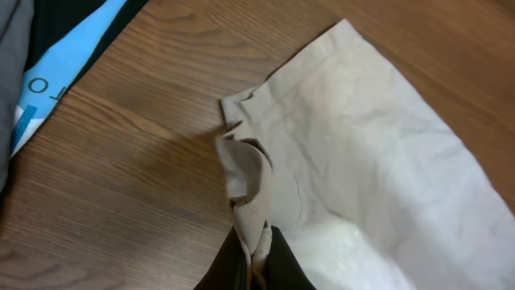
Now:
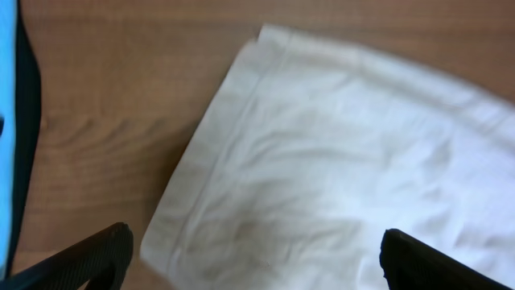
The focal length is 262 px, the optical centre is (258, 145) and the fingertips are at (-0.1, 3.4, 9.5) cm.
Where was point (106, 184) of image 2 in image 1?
[180, 67]
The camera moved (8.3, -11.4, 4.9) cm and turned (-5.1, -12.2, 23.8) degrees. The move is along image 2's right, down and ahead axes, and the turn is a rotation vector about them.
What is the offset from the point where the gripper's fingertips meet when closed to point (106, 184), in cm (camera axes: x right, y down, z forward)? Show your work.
In image 1: (180, 67)
Lens distortion: small
Corrected for the turn = (180, 67) rotated by (5.1, 12.2, -23.8) degrees = (207, 73)
Parallax in y = 73 − 184 = -111 px
Pixels from centre = 73 − 145 = -72 px
Depth = (focal length × move down − pixels from centre × move ahead) ÷ parallax = (262 × (-11.4) − (-72) × 4.9) ÷ (-111) = (-2986.8 − (-352.8)) ÷ (-111) = -2634 ÷ (-111) = 23.7 cm
Right of the camera = (x − centre x) × depth ÷ focal length = (106 − 258) × 23.7 ÷ 262 = -13.7 cm
Down from the camera = (y − centre y) × depth ÷ focal length = (184 − 145) × 23.7 ÷ 262 = 3.5 cm
From the fingertips = (right, down, depth) − fingertips = (-13.7, 3.5, 23.7) − (-0.1, 3.4, 9.5) = (-13.6, 0.1, 14.2) cm
Between the fingers? no
